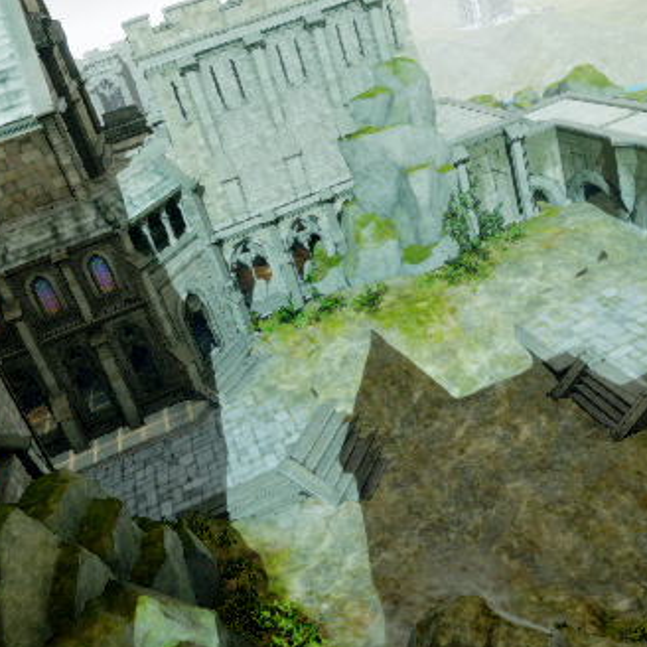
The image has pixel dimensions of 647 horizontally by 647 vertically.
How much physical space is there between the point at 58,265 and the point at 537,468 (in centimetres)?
2025

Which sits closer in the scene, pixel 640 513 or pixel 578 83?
pixel 640 513

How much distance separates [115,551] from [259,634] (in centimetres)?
508

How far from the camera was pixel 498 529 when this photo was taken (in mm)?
22920

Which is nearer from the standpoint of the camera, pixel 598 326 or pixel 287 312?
pixel 598 326

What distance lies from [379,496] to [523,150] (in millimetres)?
20797

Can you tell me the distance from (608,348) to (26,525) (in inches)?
850

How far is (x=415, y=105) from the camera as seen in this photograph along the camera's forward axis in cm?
3082

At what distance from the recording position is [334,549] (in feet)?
76.4

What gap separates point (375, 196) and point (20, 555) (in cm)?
2268

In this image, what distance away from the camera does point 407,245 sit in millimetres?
33310

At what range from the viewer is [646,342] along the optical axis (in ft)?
85.9

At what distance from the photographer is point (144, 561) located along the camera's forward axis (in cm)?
1865

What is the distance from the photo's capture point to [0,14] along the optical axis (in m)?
24.7

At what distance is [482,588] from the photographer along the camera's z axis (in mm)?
21028

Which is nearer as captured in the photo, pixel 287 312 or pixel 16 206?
pixel 16 206

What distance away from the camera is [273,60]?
1141 inches

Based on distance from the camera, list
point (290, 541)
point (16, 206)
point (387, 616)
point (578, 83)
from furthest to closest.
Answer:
point (578, 83)
point (16, 206)
point (290, 541)
point (387, 616)

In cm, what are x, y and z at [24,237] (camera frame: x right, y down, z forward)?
(-1279, -375, 2609)

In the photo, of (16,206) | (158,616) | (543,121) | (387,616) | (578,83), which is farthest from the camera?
(578,83)

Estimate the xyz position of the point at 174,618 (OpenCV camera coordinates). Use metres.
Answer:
(-3.58, 6.72, 16.38)

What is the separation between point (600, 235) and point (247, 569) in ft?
77.7

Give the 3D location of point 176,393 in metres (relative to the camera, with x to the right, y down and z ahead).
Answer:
(-7.05, 3.04, 30.80)
